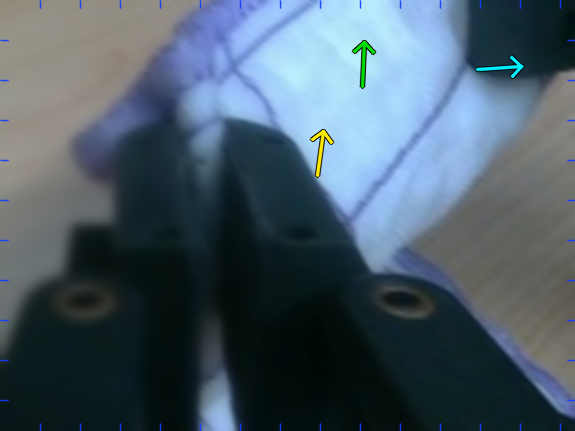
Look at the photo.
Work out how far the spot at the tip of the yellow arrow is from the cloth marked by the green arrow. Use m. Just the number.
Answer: 0.026
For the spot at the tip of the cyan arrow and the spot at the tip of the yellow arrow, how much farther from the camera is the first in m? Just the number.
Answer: 0.043
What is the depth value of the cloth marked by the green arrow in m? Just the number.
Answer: 0.141
